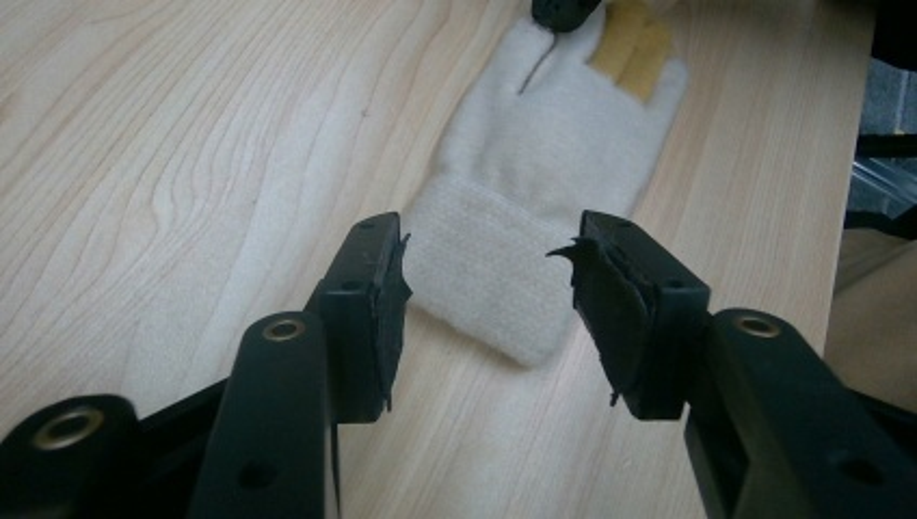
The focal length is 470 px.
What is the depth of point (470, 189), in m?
0.18
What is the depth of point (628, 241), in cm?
9.4
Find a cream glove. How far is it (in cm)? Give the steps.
Location: (552, 143)
Opposite edges: (448, 127), (621, 215)
Size in pixels = √((621 - 448)² + (215 - 127)²) = 194 px
Physical size ≈ 8.3 cm
Depth = focal length · physical size / size in pixels = 470 · 8.3 / 194 = 20.1 cm
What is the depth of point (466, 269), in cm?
17.6
